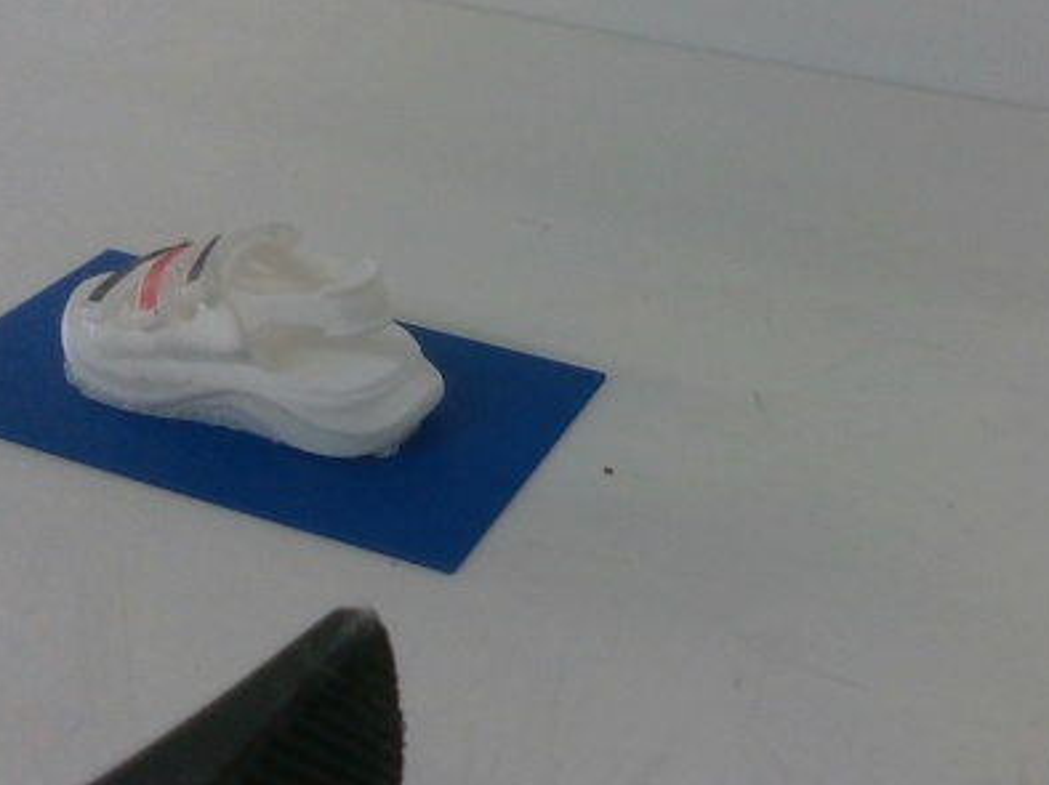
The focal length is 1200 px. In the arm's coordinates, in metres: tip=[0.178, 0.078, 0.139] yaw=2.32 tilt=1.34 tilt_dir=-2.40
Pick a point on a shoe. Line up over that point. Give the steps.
Shoe: at (251, 357)
Going straight down, the gripper lands: below the image
Gap right in the image ≈ -0.127 m
Gap up in the image ≈ 0.199 m
Image right, in the arm's axes = (cos(yaw), sin(yaw)) = (cos(2.32), sin(2.32)) = (-0.681, 0.732)
Image up, in the arm's axes = (-sin(yaw), cos(yaw)) = (-0.732, -0.681)
Move = gap right * image right + gap up * image up = -0.127 * (-0.681, 0.732) + 0.199 * (-0.732, -0.681) = (-0.059, -0.228) m
Target = tip + move = (0.178, 0.078) + (-0.059, -0.228) = (0.119, -0.150) m
Distance to move = sqrt((-0.059)^2 + (-0.228)^2) = 0.236 m
Lined up already (within 0.02 m)? 0.236 >= 0.02, so no
